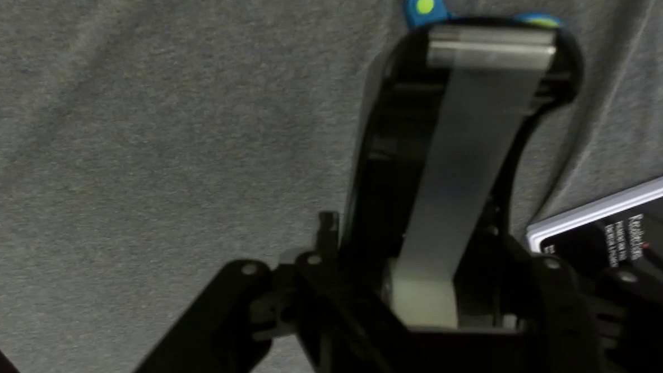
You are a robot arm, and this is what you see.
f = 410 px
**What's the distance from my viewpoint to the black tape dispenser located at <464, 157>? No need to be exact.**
10cm

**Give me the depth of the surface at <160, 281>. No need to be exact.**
35cm

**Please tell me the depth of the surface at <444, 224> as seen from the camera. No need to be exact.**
11cm

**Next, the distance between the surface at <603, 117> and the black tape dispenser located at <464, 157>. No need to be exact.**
24cm

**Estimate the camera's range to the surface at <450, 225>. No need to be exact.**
11cm

